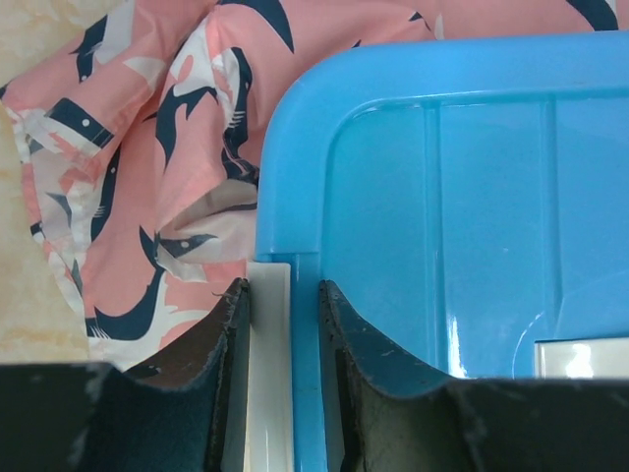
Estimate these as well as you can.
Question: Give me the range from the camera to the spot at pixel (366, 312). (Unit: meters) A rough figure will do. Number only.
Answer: 0.16

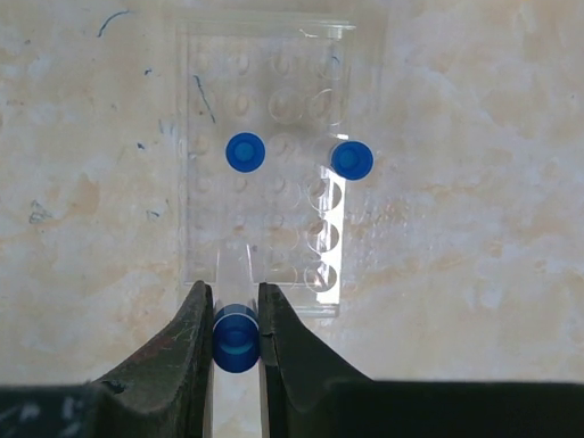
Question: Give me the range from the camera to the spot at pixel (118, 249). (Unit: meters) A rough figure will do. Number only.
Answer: 0.24

